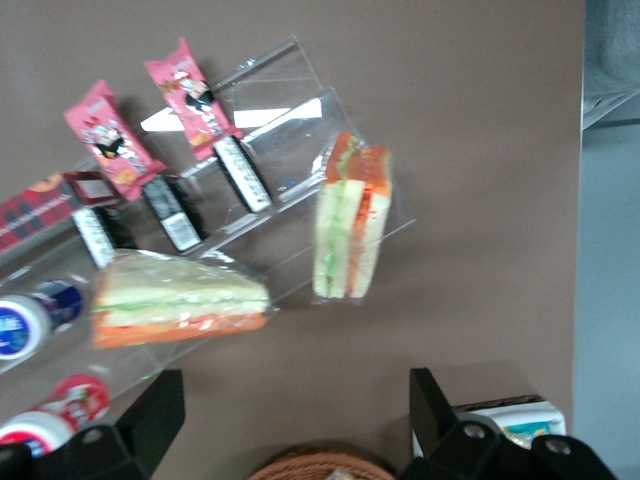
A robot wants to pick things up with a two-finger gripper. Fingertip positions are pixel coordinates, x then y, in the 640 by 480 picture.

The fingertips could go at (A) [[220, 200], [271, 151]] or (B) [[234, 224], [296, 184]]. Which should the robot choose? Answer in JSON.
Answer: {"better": "A", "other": "blocked"}

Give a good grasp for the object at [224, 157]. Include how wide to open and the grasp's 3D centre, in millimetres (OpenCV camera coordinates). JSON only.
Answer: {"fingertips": [[224, 189], [269, 164]], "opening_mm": 52, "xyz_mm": [-77, -64, 385]}

